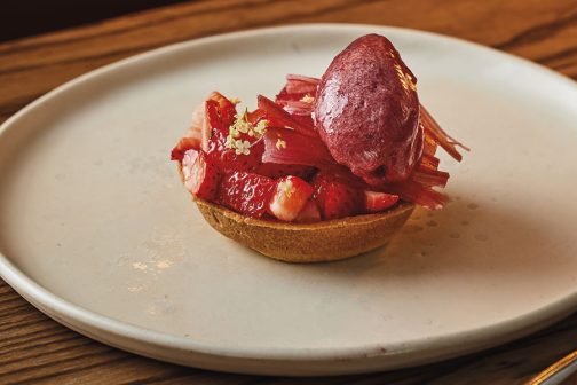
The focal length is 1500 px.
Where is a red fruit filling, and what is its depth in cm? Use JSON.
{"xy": [301, 159], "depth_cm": 50.8}
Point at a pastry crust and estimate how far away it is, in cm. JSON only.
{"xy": [307, 233], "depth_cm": 50.0}
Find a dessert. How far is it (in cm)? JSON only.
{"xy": [317, 158], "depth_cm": 51.0}
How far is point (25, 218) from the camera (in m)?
0.55
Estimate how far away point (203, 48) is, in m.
0.65
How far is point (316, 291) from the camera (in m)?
0.50
